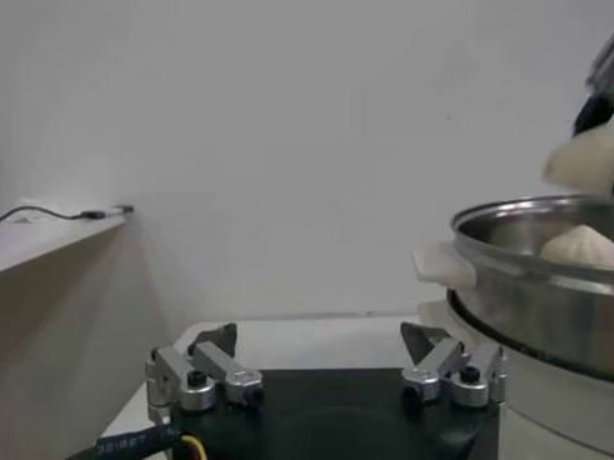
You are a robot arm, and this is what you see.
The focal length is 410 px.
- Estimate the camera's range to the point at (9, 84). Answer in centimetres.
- roughly 70.4cm
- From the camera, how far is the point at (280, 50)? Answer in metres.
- roughly 0.649m
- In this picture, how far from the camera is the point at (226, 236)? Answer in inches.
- roughly 28.3in
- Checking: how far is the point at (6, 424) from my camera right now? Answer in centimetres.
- roughly 84.8cm
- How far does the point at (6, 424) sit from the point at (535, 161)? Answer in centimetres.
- roughly 114.2cm
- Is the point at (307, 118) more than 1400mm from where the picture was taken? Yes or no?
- no
